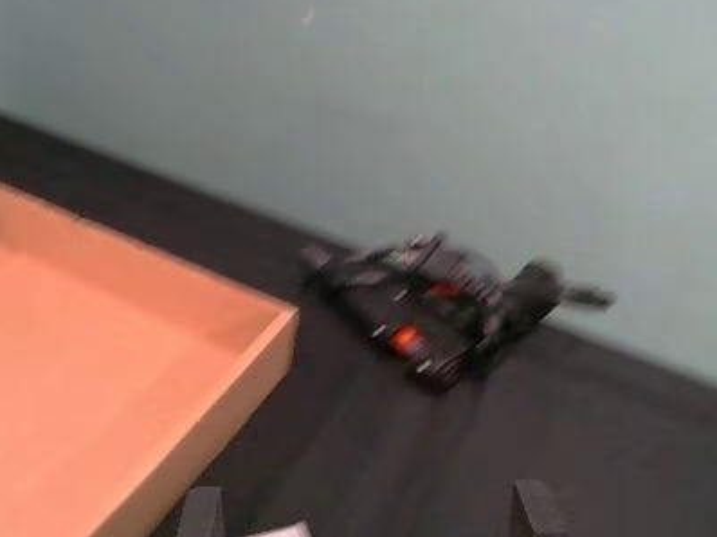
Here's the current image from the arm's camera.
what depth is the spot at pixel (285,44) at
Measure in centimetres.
73.8 cm.
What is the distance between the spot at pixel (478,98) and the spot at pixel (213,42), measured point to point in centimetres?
29.6 cm.
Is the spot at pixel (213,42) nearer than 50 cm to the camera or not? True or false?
False.
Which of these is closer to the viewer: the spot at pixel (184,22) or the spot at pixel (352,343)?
The spot at pixel (352,343).
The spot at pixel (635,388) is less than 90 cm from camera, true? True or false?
True.
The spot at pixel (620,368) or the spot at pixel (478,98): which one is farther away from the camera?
The spot at pixel (478,98).
